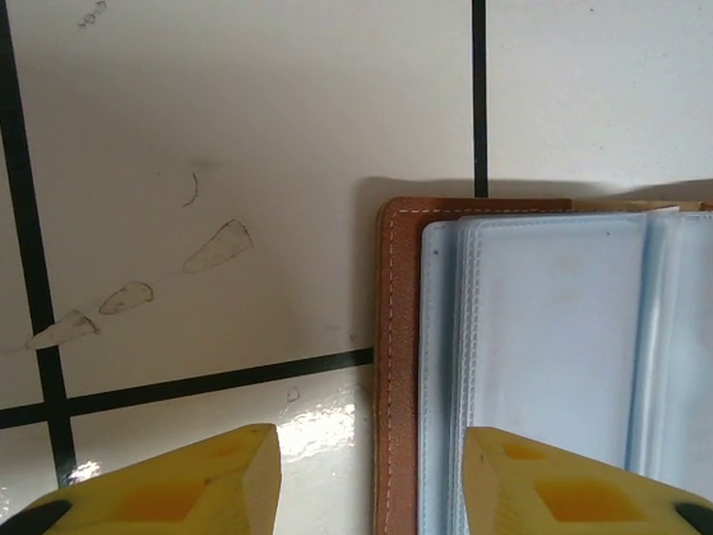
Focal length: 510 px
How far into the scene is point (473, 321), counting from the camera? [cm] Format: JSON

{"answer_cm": 11.4}

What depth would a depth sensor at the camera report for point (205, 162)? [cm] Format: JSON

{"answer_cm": 10.4}

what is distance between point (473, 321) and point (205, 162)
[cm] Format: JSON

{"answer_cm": 6.8}

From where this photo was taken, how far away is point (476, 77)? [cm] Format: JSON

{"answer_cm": 12.3}

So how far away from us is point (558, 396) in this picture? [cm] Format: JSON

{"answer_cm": 12.8}

